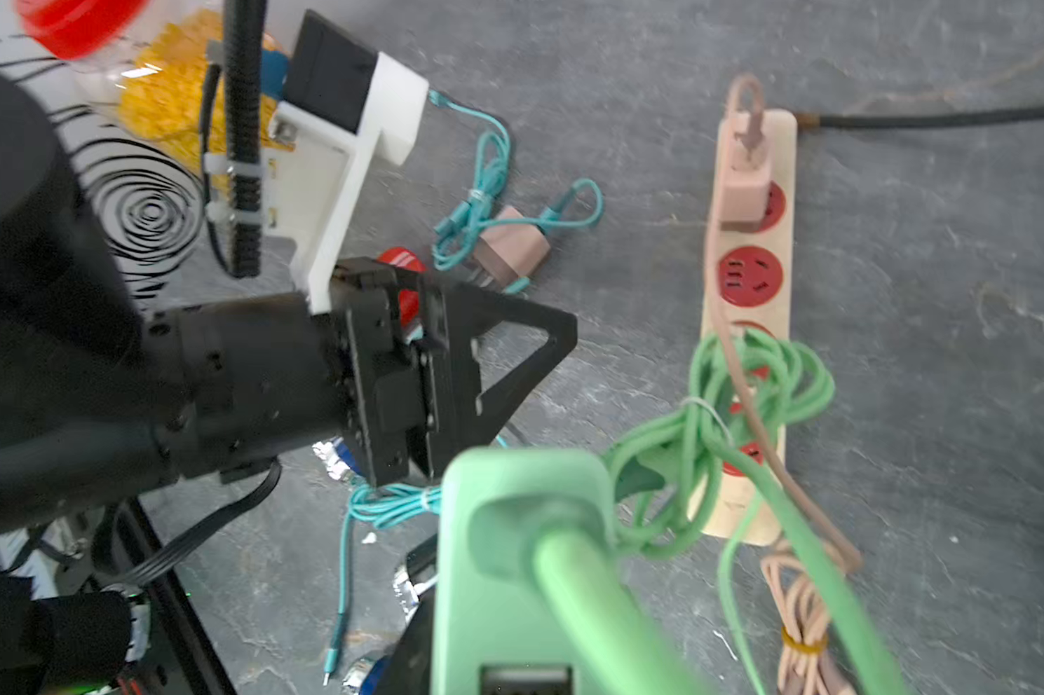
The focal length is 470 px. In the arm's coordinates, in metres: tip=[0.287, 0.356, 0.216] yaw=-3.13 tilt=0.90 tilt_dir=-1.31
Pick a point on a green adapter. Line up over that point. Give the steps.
Green adapter: at (523, 577)
Spot straight below the gripper: (527, 609)
Error right in the picture ≈ 0.009 m
Error up in the picture ≈ 0.007 m
Picture right, in the arm's axes = (cos(yaw), sin(yaw)) = (cos(-3.13), sin(-3.13)) = (-1.000, -0.012)
Picture up, in the arm's axes = (-sin(yaw), cos(yaw)) = (0.012, -1.000)
Move = error right * picture right + error up * picture up = 0.009 * (-1.000, -0.012) + 0.007 * (0.012, -1.000) = (-0.009, -0.007) m
Target = tip + move = (0.287, 0.356) + (-0.009, -0.007) = (0.278, 0.349) m
Length of the move = sqrt((-0.009)^2 + (-0.007)^2) = 0.011 m
Lined up before the move (within 0.02 m)? 0.011 < 0.02, so yes
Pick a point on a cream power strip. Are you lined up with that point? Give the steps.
Cream power strip: at (733, 523)
Spot straight below the gripper: (527, 609)
Error right in the picture ≈ 0.057 m
Error up in the picture ≈ 0.024 m
Picture right, in the arm's axes = (cos(yaw), sin(yaw)) = (cos(-3.13), sin(-3.13)) = (-1.000, -0.012)
Picture up, in the arm's axes = (-sin(yaw), cos(yaw)) = (0.012, -1.000)
Move = error right * picture right + error up * picture up = 0.057 * (-1.000, -0.012) + 0.024 * (0.012, -1.000) = (-0.057, -0.025) m
Target = tip + move = (0.287, 0.356) + (-0.057, -0.025) = (0.230, 0.331) m
Length of the move = sqrt((-0.057)^2 + (-0.025)^2) = 0.062 m
Lined up (within 0.02 m)? 0.062 >= 0.02, so no
